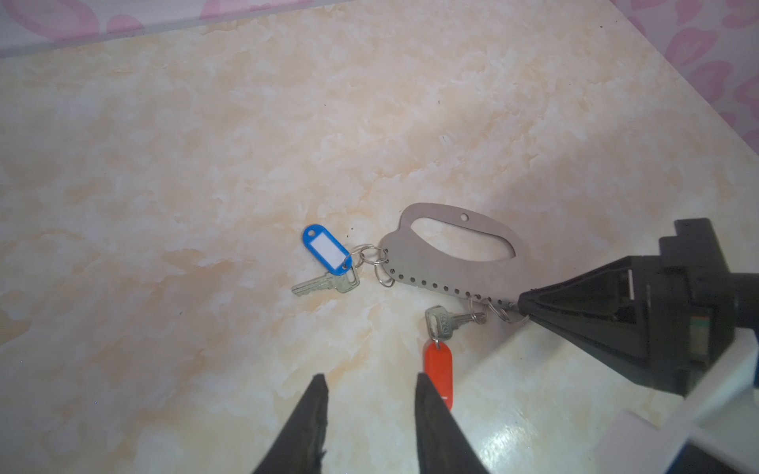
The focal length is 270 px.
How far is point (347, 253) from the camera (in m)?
0.22
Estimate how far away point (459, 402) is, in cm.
20.4
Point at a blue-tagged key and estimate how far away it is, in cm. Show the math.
Location: (320, 242)
Opposite edges: (306, 227), (347, 270)
Size in pixels = √((347 - 306)² + (270 - 227)²) = 59 px
Real size ≈ 4.9 cm
Depth = focal length × real size / size in pixels = 270 × 4.9 / 59 = 22.4 cm
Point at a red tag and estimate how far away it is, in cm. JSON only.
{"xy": [438, 359], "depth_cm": 20.8}
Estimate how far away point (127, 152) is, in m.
0.22
